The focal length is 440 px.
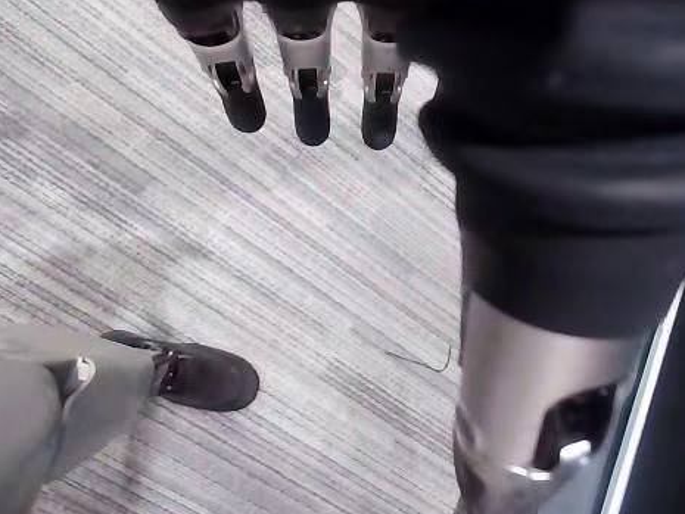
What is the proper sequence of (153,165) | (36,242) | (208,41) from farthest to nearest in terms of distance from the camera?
(153,165) → (36,242) → (208,41)

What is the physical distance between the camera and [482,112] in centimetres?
6.4

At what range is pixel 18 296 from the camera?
490mm

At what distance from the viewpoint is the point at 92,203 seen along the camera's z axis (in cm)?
52.4

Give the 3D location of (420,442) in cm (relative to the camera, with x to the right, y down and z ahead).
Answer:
(10.8, 25.4, 61.5)

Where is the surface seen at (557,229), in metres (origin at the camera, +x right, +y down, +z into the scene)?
(0.033, -0.004, 0.066)

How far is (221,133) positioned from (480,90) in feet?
1.852

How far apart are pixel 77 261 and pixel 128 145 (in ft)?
0.486

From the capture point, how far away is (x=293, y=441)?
558 mm

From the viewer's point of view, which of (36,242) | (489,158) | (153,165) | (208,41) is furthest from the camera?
(153,165)

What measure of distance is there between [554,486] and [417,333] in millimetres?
550

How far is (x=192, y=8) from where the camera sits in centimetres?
9.2

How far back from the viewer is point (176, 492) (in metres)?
0.509

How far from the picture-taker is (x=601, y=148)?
59 millimetres

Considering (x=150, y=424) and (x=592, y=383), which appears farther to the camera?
(x=150, y=424)

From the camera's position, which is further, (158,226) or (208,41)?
(158,226)

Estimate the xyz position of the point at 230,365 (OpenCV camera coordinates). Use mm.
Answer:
(-129, 126, 528)

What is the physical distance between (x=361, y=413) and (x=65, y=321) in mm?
365

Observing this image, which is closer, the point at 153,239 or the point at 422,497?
the point at 153,239

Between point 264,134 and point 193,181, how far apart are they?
113mm

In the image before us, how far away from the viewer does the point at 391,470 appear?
59.4 cm

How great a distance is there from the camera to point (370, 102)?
0.552 feet

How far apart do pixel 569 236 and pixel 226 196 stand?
54.4cm
